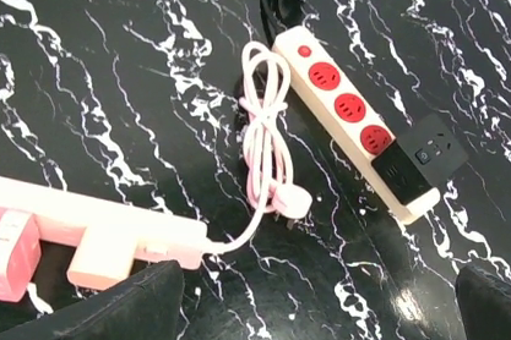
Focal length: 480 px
Operator: For my lab report, what is the width of the black adapter at (x=424, y=155), in centimetres? A rough figure will do. Answer in a sentence.
Robot: Edge to edge, the black adapter at (x=424, y=155) spans 8 cm.
Operator: Depth check: which is nearer the camera, the pink power strip at (x=110, y=232) or the white power strip at (x=355, y=127)? Answer in a sentence.
Robot: When the pink power strip at (x=110, y=232) and the white power strip at (x=355, y=127) are compared by distance to the camera, the closer is the pink power strip.
